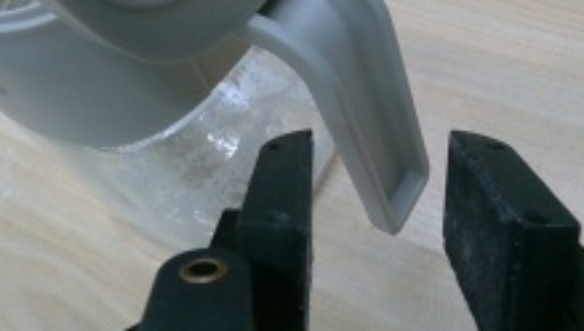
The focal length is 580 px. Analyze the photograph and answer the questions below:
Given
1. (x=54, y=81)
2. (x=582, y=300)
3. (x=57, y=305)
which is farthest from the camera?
(x=57, y=305)

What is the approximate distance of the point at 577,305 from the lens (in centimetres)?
6.9

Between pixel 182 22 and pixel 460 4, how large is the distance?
0.520 ft

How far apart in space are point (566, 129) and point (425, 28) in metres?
0.07

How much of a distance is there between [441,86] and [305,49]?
0.358ft

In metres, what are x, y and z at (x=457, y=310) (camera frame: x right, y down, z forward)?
(0.045, 0.039, 0.156)

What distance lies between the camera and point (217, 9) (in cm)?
9.1

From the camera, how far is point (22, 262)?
0.20 m

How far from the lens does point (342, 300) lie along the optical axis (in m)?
0.17

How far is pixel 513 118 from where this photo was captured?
18.3 centimetres

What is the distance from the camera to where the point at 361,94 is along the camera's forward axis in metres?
0.11

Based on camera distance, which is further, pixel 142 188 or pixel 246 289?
pixel 142 188

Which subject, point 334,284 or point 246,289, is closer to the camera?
point 246,289

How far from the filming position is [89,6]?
72mm

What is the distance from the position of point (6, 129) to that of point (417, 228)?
0.17 meters

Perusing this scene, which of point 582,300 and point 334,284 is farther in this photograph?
point 334,284

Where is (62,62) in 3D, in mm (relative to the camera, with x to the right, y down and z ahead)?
(-40, -18, 104)

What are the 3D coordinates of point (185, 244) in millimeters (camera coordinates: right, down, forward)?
(-34, 25, 191)

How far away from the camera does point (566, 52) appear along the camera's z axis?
0.628 ft

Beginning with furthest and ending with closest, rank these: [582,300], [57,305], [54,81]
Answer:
[57,305]
[54,81]
[582,300]

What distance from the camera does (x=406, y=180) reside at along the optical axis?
0.14 m

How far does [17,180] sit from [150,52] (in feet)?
0.55

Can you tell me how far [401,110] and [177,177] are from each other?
0.323 ft
